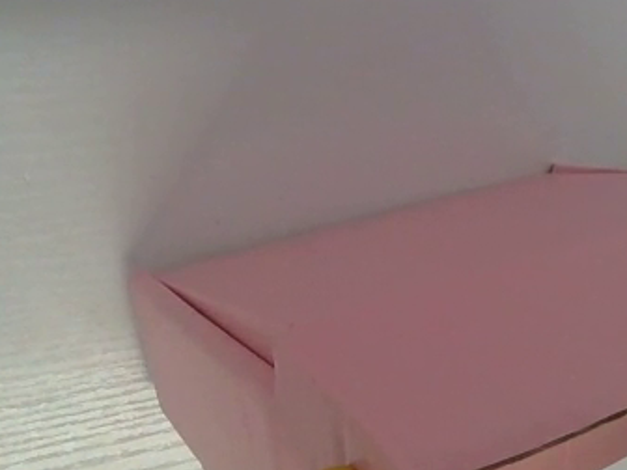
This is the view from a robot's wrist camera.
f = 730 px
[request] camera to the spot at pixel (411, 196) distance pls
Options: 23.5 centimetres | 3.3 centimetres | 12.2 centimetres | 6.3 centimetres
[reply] 23.5 centimetres
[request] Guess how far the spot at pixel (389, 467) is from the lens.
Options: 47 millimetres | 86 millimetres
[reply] 86 millimetres
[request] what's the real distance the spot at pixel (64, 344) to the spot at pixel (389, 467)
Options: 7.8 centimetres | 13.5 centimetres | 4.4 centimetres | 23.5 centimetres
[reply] 13.5 centimetres
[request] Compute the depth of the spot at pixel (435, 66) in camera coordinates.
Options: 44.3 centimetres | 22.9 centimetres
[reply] 22.9 centimetres
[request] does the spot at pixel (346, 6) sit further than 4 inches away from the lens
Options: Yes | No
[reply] Yes
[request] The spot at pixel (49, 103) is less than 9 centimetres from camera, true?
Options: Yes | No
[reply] No
